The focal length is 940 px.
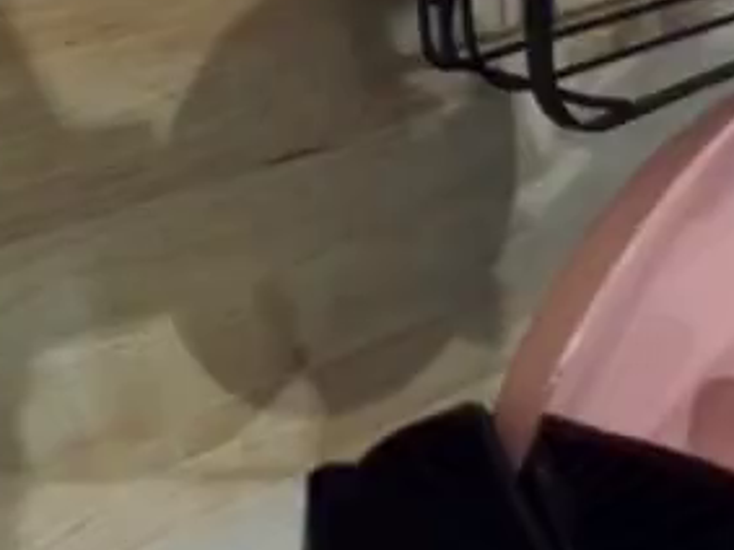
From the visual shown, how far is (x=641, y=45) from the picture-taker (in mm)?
475

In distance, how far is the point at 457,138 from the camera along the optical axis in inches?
16.48

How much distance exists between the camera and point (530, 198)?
45.5 cm

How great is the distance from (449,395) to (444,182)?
0.104 meters

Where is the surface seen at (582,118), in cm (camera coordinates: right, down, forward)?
(10.0, -7.3, 46.2)

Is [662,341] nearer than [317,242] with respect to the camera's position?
Yes

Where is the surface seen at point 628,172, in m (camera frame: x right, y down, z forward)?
(0.130, -0.050, 0.493)

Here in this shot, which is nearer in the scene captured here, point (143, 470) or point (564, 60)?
point (143, 470)

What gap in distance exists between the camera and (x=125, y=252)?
1.102 ft

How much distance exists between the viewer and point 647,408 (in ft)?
0.828

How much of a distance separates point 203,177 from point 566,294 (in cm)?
18.8

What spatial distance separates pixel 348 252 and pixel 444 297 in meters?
0.062

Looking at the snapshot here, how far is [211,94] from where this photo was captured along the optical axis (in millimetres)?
343

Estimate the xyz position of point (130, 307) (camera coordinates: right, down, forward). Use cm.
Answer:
(-8.7, 1.2, 34.3)

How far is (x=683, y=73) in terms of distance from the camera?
0.499 m

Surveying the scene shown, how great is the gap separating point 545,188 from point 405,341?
0.101 meters

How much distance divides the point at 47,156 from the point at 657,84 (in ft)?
1.016

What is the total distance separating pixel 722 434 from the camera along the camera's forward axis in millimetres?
271

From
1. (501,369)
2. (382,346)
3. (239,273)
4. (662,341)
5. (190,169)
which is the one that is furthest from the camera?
(501,369)

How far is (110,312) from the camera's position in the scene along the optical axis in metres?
0.338

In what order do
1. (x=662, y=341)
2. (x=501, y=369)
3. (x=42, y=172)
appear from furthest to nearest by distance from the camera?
(x=501, y=369) > (x=42, y=172) > (x=662, y=341)

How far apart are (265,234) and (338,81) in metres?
0.065

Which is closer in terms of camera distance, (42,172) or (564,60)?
(42,172)
